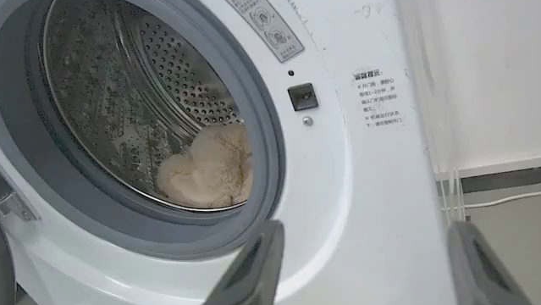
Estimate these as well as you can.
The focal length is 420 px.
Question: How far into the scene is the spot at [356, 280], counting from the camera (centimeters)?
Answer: The depth is 42.7 centimeters.

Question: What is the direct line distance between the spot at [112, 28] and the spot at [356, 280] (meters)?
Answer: About 0.480 meters, straight-line.

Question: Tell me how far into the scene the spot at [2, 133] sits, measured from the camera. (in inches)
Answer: 20.4 inches, roughly.

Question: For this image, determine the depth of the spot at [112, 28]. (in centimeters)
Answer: About 64.3 centimeters.

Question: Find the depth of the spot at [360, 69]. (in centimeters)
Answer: It's 32.1 centimeters away.

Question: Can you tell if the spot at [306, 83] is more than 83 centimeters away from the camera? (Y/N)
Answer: N

